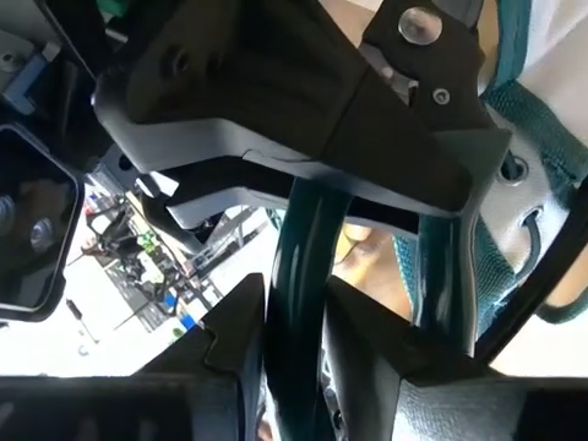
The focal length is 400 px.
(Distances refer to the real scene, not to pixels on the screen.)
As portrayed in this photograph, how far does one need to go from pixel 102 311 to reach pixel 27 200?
3783 millimetres

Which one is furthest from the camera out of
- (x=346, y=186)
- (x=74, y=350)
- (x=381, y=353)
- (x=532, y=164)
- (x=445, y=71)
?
(x=74, y=350)

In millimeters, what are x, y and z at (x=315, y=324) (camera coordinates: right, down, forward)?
(5, 23, 90)

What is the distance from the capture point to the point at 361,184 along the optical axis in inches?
3.41

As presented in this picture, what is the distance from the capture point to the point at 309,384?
0.090 meters

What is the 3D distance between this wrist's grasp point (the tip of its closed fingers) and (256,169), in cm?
3.9

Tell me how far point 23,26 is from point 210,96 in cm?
4.7

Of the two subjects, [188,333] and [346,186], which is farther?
[346,186]

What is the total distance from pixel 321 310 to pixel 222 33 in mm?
65

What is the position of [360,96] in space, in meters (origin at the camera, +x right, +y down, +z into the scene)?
(0.014, -0.027, 0.086)

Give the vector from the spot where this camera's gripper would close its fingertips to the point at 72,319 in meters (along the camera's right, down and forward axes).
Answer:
(-1.942, 0.845, 3.211)

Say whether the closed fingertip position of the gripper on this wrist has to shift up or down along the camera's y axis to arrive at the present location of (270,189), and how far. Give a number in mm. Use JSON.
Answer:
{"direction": "up", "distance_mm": 29}

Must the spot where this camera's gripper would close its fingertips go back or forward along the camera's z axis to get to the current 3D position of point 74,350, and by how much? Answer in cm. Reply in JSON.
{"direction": "forward", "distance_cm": 315.5}

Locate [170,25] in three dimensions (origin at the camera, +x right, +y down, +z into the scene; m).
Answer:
(-0.023, -0.037, 0.073)

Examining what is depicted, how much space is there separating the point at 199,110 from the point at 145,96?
10mm

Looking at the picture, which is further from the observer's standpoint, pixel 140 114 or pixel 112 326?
pixel 112 326

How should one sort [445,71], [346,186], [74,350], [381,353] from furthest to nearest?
[74,350] > [445,71] > [346,186] > [381,353]

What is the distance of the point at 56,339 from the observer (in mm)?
3198

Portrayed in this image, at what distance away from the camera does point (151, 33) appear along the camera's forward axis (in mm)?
72

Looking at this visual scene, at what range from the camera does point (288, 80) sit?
0.085 m

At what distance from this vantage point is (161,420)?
1.35 inches

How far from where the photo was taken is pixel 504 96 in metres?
0.146

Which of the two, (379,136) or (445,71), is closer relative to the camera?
(379,136)

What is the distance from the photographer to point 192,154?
88mm

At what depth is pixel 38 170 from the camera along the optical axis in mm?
103

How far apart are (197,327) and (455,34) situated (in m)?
0.112

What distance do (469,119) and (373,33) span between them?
0.123 ft
